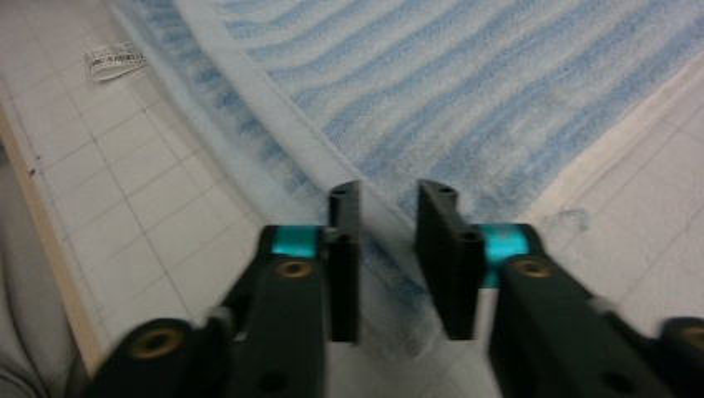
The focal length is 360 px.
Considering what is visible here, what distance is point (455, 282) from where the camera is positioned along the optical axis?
7.2cm

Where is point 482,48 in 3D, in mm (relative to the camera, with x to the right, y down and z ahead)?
(56, -65, 155)

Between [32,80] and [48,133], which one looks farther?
[32,80]

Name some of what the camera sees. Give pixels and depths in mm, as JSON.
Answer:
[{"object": "small label", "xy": [115, 58], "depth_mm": 180}, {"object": "blue striped towel", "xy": [464, 92], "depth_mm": 143}, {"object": "gridded mat", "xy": [156, 206], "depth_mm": 133}]

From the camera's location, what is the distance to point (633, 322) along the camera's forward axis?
3.81 inches

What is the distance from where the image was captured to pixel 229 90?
15.8 centimetres

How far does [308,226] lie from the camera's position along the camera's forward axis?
79mm

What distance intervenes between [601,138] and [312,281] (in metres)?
0.12

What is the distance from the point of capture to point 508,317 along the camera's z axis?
6.2cm

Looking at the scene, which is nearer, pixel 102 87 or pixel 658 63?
pixel 658 63

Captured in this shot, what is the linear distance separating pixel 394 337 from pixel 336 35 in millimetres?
136

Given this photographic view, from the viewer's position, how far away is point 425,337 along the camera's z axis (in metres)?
0.10

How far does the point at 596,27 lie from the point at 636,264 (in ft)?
0.35

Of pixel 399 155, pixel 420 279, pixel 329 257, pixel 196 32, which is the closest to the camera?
pixel 329 257

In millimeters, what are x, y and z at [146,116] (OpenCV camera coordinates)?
(-89, -36, 157)

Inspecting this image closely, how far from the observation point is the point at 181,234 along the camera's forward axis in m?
0.13

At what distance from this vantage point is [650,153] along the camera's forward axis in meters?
0.12

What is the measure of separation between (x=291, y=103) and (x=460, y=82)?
7.0 centimetres
